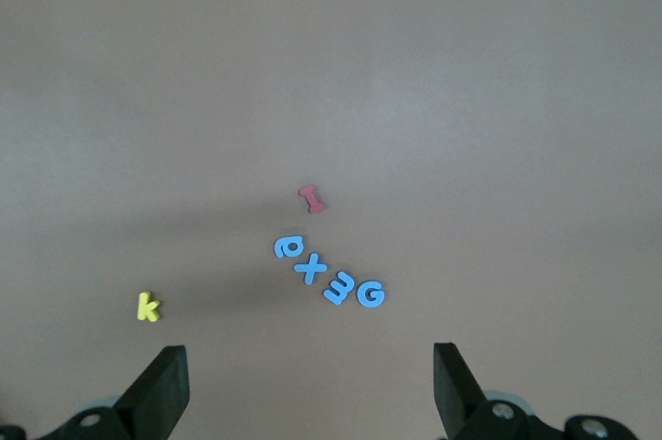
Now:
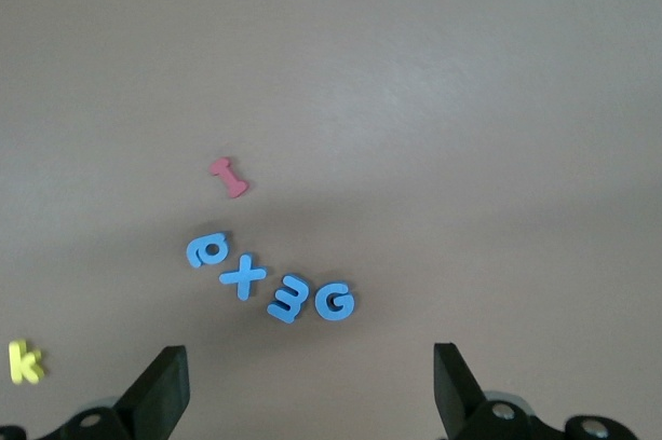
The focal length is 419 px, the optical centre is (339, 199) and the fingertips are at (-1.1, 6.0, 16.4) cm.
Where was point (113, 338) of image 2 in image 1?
[212, 299]
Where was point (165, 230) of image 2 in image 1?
[262, 229]
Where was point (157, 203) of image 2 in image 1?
[259, 210]
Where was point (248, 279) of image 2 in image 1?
[314, 270]
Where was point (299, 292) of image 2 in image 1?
[347, 284]
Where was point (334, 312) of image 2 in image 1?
[369, 301]
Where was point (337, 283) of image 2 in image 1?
[374, 281]
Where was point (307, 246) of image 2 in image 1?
[357, 253]
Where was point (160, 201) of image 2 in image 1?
[261, 209]
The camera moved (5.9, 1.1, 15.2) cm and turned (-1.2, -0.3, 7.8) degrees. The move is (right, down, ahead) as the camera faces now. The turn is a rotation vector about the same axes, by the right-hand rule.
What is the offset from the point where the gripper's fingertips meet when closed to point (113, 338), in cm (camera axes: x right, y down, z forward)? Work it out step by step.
Match in image 1: (212, 299)
Lens distortion: small
Without the rotation = (212, 299) rotated by (1.2, 0.3, -7.8) degrees = (229, 306)
Shift in x = 229 - 113 = 116 px
Pixels from centre = 229 - 339 = -110 px
Depth = (focal length * move right - pixels from centre * move ahead) / shift = (419 * 5.9 - (-110) * 15.2) / 116 = (2472.1 - (-1672)) / 116 = 4144.1 / 116 = 35.7 cm
Right of the camera: about -19.4 cm
Down from the camera: about 12.0 cm
From the fingertips = (right, down, depth) - fingertips = (-19.4, 12.0, 35.7) - (-1.1, 6.0, 16.4) = (-18.3, 6.0, 19.3) cm
Between the fingers? no
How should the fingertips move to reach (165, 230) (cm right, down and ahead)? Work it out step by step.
Match in image 1: (262, 229)
Lens distortion: small
Without the rotation = (262, 229) rotated by (1.2, 0.3, -7.8) degrees = (269, 230)
Shift in x = 269 - 165 = 104 px
Pixels from centre = 269 - 339 = -70 px
Depth = (focal length * move right - pixels from centre * move ahead) / shift = (419 * 5.9 - (-70) * 15.2) / 104 = (2472.1 - (-1064)) / 104 = 3536.1 / 104 = 34.0 cm
Right of the camera = (x - centre x) * depth / focal length = (165 - 339) * 34.0 / 419 = -14.1 cm
Down from the camera = (y - centre y) * depth / focal length = (230 - 199) * 34.0 / 419 = 2.5 cm
From the fingertips = (right, down, depth) - fingertips = (-14.1, 2.5, 34.0) - (-1.1, 6.0, 16.4) = (-13.0, -3.5, 17.6) cm
Between the fingers? no
